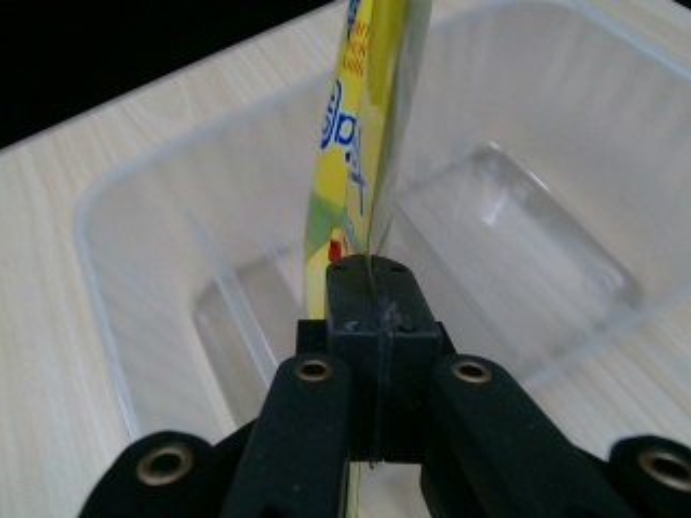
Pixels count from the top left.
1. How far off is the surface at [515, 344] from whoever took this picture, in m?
0.232
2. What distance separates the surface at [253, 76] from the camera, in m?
0.347
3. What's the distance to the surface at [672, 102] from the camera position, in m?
0.216
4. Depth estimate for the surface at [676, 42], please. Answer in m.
0.335
